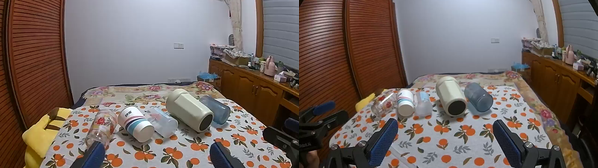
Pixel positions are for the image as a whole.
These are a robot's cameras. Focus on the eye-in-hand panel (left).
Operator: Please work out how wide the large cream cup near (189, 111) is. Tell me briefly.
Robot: About 76 mm across.
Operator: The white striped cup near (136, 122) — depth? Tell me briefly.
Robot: It's 336 mm away.
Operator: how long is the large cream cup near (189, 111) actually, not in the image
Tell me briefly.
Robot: It comes to about 150 mm.
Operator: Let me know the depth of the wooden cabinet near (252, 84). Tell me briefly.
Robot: I'd say 1444 mm.
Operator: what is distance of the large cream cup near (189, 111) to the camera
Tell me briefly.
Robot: The depth is 381 mm.
